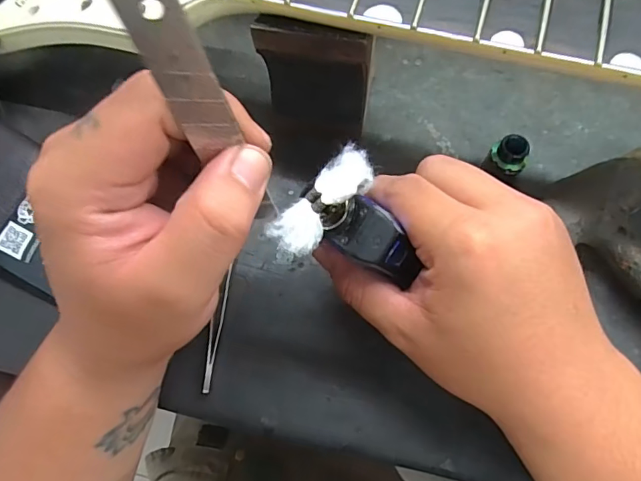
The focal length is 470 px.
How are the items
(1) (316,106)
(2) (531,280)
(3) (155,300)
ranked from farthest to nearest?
(1) (316,106) > (2) (531,280) > (3) (155,300)

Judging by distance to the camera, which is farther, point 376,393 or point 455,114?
point 455,114

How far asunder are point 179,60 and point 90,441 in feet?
0.580

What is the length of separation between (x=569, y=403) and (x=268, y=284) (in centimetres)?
17.1

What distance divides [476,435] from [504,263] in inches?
4.63

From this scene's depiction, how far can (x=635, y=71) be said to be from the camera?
205 mm

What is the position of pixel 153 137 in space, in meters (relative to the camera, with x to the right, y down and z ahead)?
(-0.054, -0.033, 0.149)

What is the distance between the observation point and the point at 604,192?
0.268 m

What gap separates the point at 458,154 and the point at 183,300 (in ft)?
0.743

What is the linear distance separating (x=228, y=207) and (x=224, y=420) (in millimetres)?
164

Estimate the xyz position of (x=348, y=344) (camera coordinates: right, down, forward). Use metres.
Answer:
(0.017, 0.062, 0.276)

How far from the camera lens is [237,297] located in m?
0.286

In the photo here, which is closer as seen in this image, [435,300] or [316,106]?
[435,300]

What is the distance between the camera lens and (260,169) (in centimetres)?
16.9

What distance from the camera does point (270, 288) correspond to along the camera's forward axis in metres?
0.288

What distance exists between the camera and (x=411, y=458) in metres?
0.257

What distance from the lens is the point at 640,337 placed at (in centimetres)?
27.0

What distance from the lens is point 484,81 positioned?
0.341m

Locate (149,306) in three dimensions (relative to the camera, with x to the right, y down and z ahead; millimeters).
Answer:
(-58, 23, 159)

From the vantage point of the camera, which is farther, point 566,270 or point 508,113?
point 508,113

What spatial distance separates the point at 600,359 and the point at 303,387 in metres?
0.153

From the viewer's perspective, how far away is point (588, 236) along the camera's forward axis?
0.267 m

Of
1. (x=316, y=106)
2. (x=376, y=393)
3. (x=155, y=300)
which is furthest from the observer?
(x=316, y=106)
